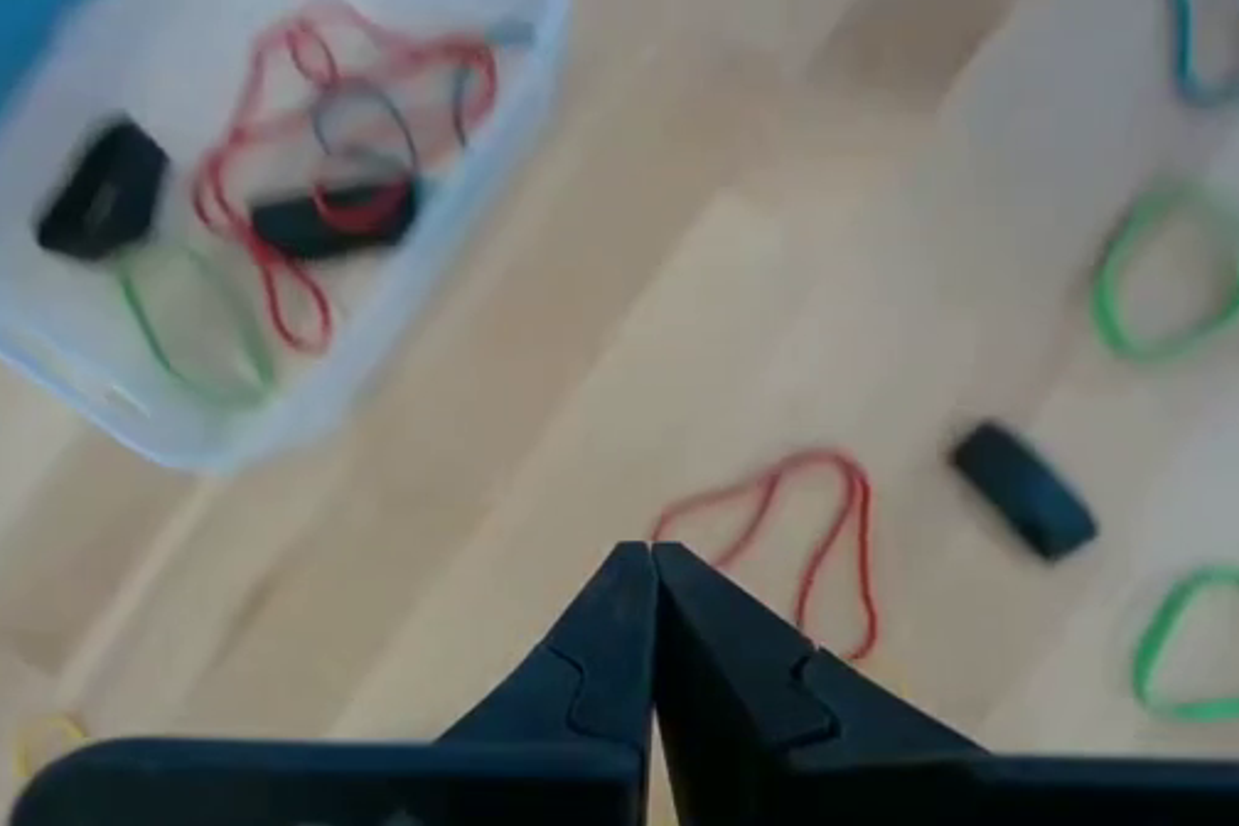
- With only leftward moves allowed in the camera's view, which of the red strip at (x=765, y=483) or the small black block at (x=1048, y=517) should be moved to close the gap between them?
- The small black block
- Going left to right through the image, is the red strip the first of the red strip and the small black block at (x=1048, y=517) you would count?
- Yes
